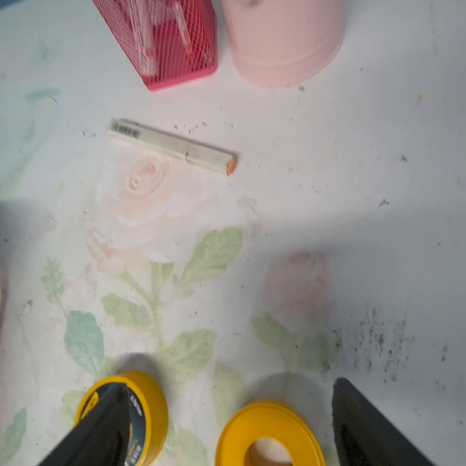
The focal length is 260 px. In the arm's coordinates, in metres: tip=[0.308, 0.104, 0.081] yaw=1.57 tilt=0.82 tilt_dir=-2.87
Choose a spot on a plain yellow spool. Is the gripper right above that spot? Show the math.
Plain yellow spool: at (270, 433)
Where the gripper would land: (257, 368)
Error right in the image: about 0.009 m
Error up in the image: about -0.028 m
Image right, in the arm's axes = (cos(yaw), sin(yaw)) = (cos(1.57), sin(1.57)) = (0.001, 1.000)
Image up, in the arm's axes = (-sin(yaw), cos(yaw)) = (-1.000, 0.001)
Move = error right * image right + error up * image up = 0.009 * (0.001, 1.000) + (-0.028) * (-1.000, 0.001) = (0.028, 0.009) m
New position = tip + move = (0.308, 0.104) + (0.028, 0.009) = (0.336, 0.113) m
Length of the move = sqrt(0.028^2 + 0.009^2) = 0.029 m
Lined up (within 0.02 m)? 0.029 >= 0.02, so no
